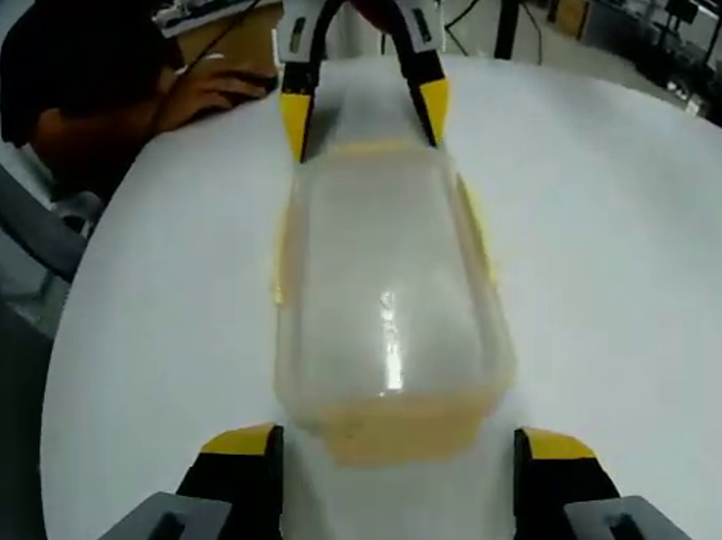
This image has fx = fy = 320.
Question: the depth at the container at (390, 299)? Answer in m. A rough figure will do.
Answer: 0.16 m

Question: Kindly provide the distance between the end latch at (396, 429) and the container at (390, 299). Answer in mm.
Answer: 64 mm

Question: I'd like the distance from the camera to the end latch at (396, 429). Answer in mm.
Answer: 126 mm

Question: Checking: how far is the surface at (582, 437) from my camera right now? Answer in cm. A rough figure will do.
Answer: 11 cm

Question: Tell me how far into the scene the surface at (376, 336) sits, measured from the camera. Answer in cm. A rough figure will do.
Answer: 15 cm

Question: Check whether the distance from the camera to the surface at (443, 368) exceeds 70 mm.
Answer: Yes

